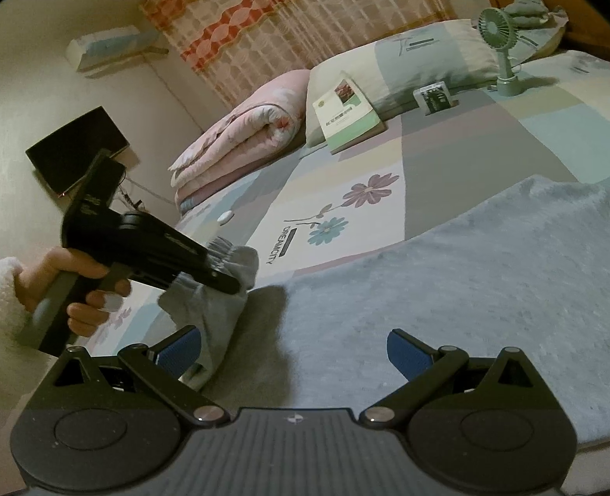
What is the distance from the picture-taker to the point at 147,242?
205 millimetres

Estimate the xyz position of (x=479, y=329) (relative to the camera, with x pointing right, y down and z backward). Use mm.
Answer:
(140, 63, -193)

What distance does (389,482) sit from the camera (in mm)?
35

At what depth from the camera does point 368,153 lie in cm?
63.4

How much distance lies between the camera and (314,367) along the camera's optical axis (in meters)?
0.263

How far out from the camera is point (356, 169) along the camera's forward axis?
0.603 metres

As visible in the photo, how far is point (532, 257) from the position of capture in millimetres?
201

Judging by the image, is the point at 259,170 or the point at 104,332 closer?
the point at 104,332

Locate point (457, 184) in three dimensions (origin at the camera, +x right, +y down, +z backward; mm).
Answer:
(213, -92, -359)

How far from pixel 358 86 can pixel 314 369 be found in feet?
2.556

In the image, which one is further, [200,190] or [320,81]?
[200,190]

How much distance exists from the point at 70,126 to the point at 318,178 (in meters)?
1.905

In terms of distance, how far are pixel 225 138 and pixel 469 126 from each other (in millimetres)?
949

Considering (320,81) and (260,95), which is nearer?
(320,81)

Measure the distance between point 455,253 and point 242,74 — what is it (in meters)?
2.737

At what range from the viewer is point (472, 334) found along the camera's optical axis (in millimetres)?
194

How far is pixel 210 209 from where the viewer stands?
114.8 centimetres

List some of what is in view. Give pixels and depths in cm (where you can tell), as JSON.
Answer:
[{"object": "pillow", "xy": [422, 66], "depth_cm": 62.8}, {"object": "book", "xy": [346, 112], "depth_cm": 76.2}, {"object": "small green fan", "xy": [503, 50]}, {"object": "folded pink quilt", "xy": [243, 132], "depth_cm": 107.1}, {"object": "fuzzy light-blue garment", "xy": [441, 287], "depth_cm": 24.7}]
